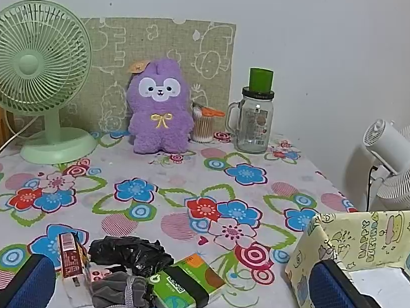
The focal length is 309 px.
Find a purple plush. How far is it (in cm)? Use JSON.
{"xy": [159, 107], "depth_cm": 63.4}
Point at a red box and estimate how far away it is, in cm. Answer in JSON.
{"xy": [71, 260], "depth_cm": 28.9}
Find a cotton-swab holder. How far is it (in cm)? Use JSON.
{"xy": [202, 122], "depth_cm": 69.9}
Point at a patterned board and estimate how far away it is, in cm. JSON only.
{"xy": [168, 54], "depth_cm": 70.1}
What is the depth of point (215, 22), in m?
0.678
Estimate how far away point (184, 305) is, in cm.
28.3
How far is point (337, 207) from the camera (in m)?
0.498
